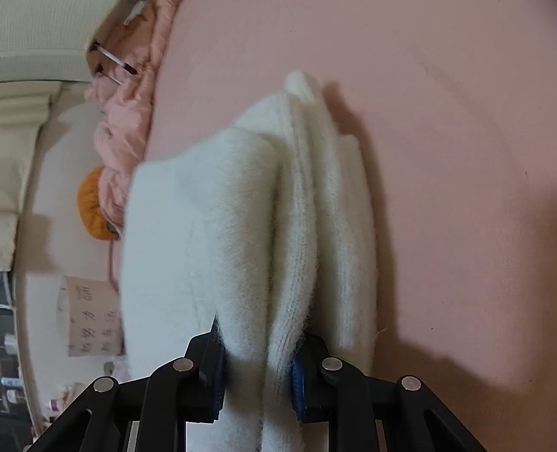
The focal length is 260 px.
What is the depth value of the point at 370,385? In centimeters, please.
6.9

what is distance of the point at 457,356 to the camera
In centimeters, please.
6.8

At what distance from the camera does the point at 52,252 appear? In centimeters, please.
97.8

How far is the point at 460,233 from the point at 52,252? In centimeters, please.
151.7

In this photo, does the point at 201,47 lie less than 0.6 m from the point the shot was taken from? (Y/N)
Y

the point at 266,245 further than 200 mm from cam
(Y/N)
N

